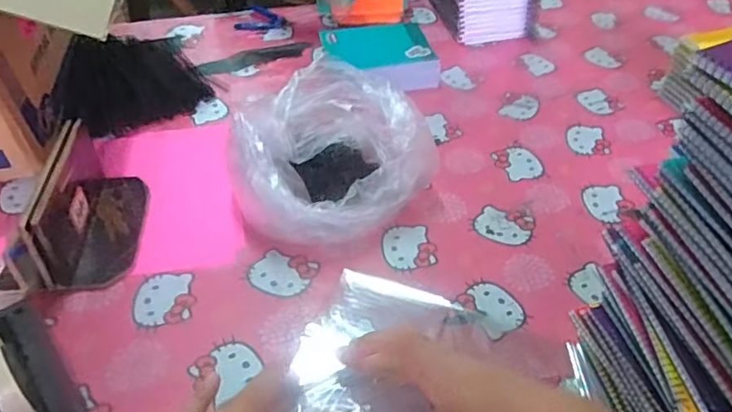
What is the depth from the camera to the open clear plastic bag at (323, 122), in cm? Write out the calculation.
Edge pixels: (230, 152), (437, 152)
Physical size across the line of sight ≈ 30.1 cm
Apparent size = 437 − 230 = 207 px
Focal length ≈ 580 px
Distance = focal length × physical size / apparent size = 580 × 30.1 / 207 = 84.3 cm
